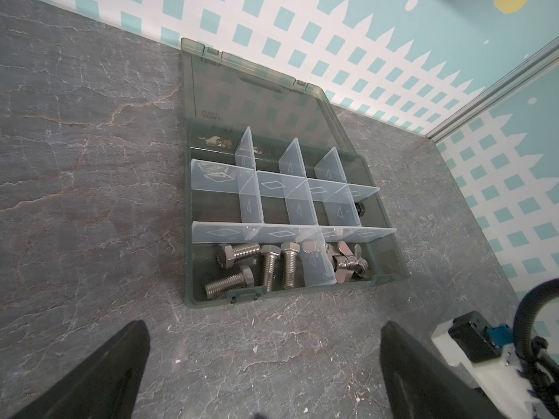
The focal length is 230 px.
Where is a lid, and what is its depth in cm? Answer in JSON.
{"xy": [239, 95], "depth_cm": 40.8}
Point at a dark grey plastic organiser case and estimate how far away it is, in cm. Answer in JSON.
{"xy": [281, 184], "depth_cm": 30.5}
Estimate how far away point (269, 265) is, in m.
0.272
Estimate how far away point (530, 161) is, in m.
0.557
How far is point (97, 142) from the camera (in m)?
0.267
